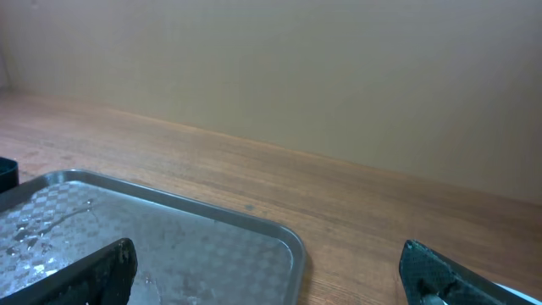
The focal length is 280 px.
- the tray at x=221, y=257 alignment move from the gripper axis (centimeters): 5.8 to the left / 18.1 down
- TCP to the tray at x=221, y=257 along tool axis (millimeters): 174
